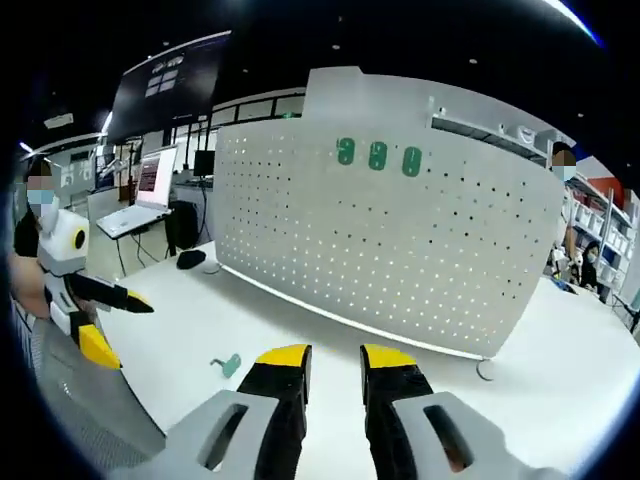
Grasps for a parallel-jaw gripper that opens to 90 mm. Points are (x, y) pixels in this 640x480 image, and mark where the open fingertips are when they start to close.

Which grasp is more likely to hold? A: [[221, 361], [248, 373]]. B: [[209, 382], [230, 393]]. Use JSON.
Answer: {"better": "A", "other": "misses"}

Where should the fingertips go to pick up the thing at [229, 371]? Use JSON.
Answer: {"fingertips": [[217, 386], [248, 350]]}

